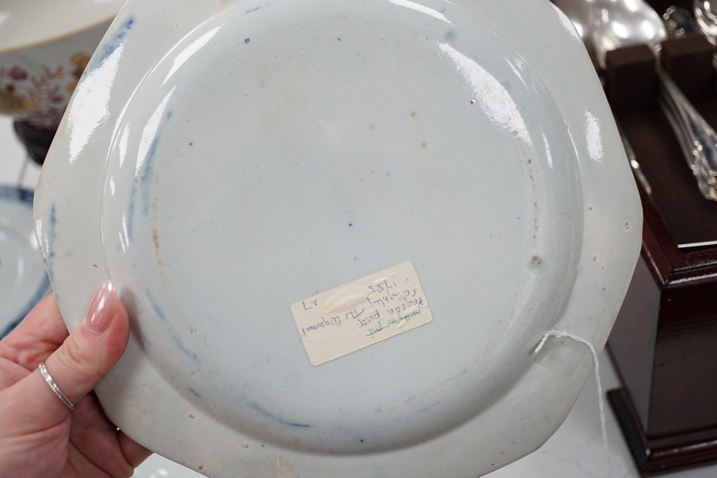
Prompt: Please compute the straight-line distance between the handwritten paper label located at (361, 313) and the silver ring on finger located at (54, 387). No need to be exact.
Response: 0.11m.

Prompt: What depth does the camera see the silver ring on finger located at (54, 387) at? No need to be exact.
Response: 0.30m.

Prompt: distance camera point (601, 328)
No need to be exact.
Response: 0.31m.

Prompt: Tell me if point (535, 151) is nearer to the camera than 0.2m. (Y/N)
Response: N.

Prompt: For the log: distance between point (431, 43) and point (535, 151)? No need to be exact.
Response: 0.05m.

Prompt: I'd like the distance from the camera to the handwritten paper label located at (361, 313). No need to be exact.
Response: 0.30m.

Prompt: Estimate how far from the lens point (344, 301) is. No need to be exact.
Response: 0.30m.

